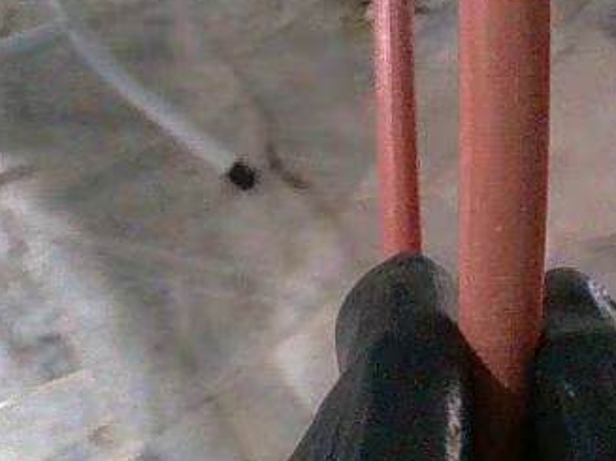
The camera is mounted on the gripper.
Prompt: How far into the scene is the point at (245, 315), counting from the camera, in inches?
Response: About 32.0 inches.

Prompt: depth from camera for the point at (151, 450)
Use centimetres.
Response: 73.4 centimetres from the camera.

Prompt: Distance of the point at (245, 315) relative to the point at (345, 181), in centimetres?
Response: Looks like 19.9 centimetres.

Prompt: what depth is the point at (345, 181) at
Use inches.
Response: Around 35.3 inches.

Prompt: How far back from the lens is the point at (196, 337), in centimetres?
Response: Maybe 79.9 centimetres.

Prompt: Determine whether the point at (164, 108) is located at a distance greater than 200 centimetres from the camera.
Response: No

